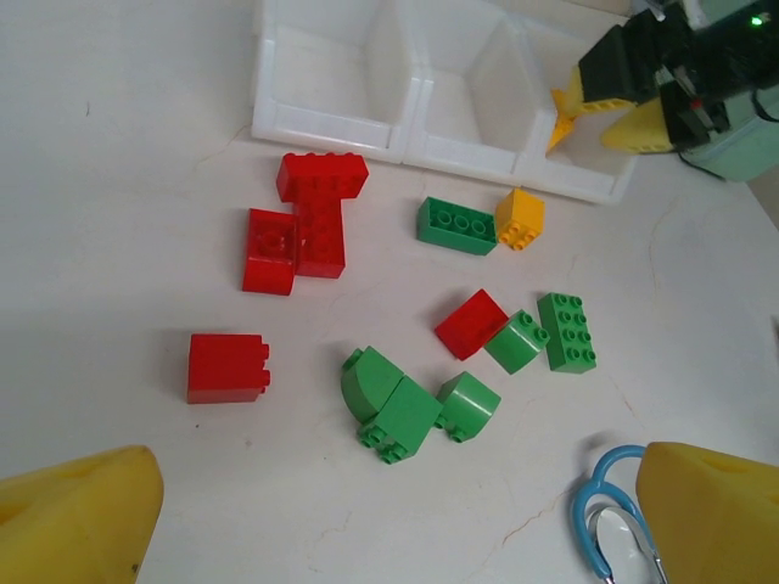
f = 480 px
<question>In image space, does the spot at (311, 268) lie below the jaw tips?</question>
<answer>No.</answer>
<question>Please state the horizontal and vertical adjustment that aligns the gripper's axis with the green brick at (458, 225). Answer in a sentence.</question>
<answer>Move the gripper 2.0 inches right and 1.9 inches down.</answer>
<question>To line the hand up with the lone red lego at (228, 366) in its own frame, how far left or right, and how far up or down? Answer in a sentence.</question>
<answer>It's 3.6 inches left and 3.1 inches down.</answer>
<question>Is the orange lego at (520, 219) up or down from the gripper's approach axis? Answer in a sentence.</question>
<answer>Shift down.</answer>
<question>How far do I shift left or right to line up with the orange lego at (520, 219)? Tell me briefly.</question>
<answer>Close to 4.2 inches right.</answer>
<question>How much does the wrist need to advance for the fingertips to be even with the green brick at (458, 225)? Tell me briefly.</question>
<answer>11.9 inches in the pointing direction.</answer>
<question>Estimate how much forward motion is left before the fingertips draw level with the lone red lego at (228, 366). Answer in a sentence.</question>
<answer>I'd say 5.8 inches.</answer>
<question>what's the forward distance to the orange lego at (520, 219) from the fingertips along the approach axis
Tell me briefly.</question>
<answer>Approximately 12.9 inches.</answer>
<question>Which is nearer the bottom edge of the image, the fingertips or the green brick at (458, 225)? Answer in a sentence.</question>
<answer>The fingertips are nearer the bottom of the image than the green brick at (458, 225).</answer>
